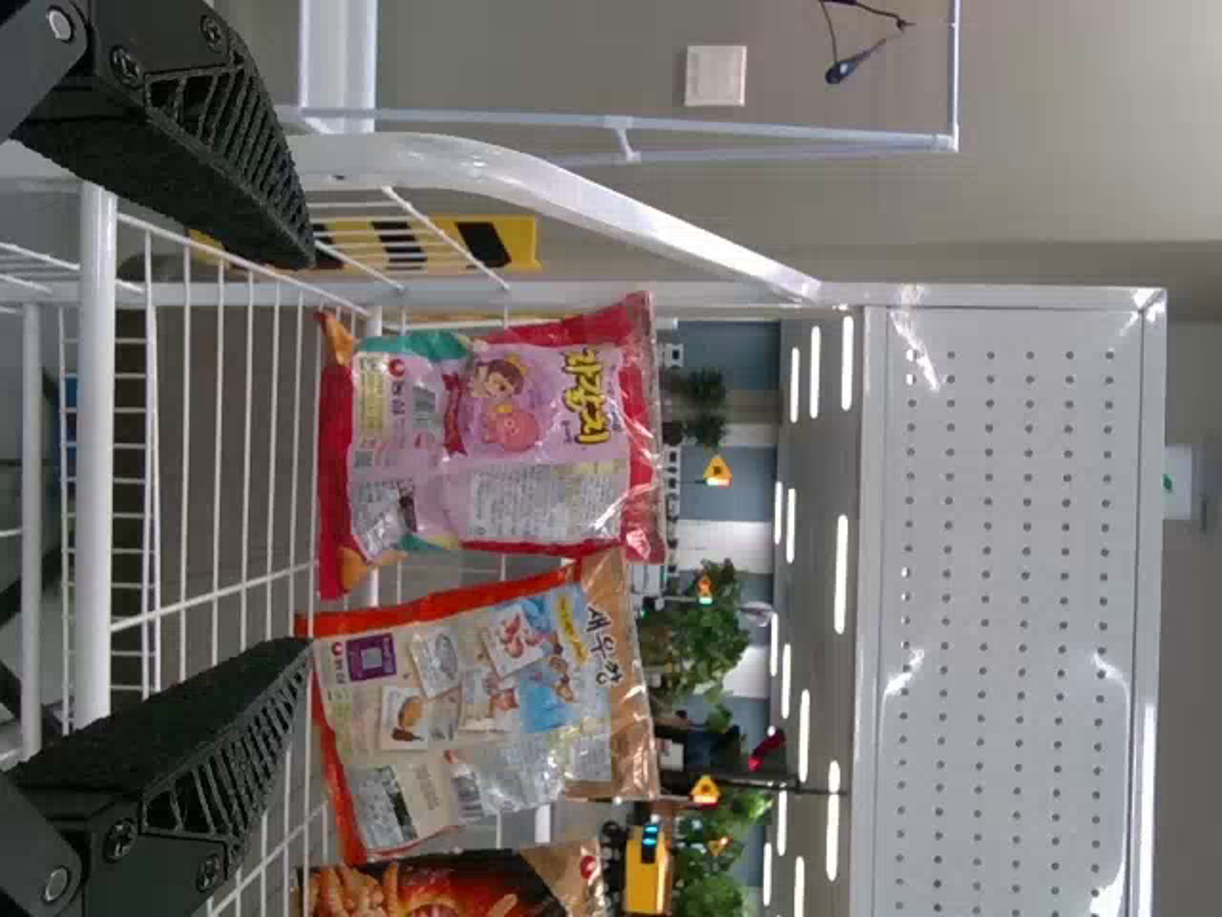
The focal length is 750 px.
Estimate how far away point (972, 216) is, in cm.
144.8
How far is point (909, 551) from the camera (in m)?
0.502
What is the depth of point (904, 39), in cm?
146.4
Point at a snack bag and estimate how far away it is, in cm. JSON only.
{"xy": [468, 705], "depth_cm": 46.4}
